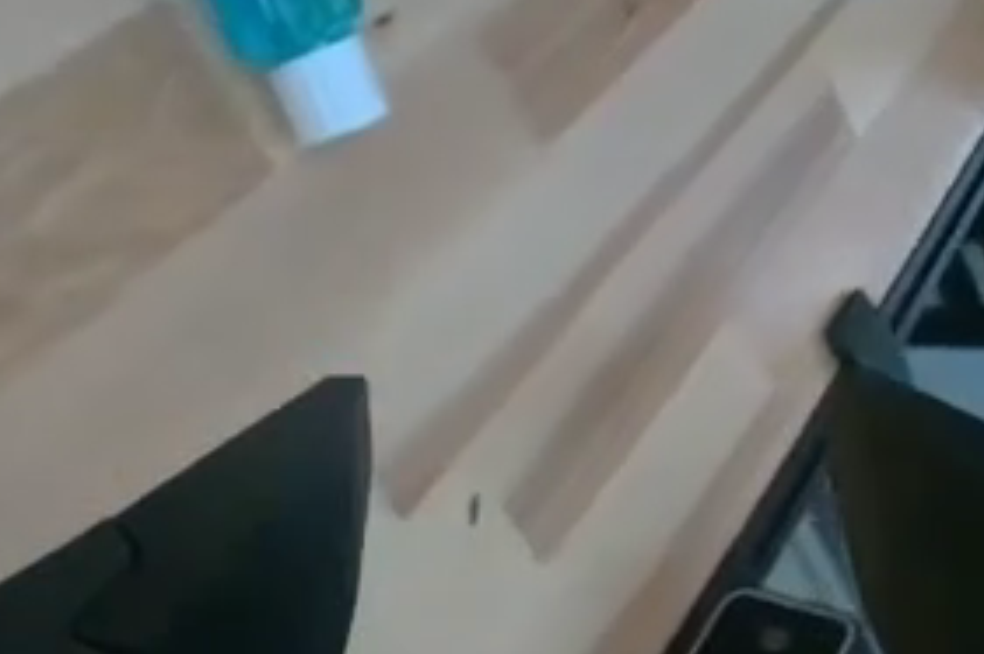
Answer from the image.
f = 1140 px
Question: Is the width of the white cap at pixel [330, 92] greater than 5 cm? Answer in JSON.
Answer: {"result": false}

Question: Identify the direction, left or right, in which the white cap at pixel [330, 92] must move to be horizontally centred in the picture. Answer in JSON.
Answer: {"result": "right"}

